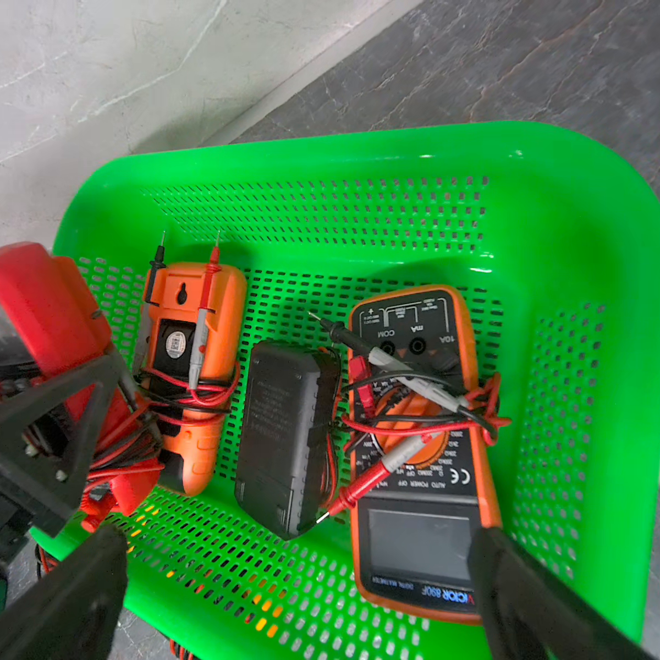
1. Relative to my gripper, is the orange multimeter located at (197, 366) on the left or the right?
left
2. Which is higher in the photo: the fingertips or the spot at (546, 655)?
the fingertips
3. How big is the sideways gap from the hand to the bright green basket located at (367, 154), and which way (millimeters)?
30 mm to the right
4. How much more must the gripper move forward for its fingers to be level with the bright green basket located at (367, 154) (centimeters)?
14.6 cm
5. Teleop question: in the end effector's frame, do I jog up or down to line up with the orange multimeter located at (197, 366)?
down
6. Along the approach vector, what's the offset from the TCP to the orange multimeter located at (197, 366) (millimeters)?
172 mm
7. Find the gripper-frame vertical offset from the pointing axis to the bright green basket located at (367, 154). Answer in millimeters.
78 mm up
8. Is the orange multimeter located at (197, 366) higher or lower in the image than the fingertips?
higher
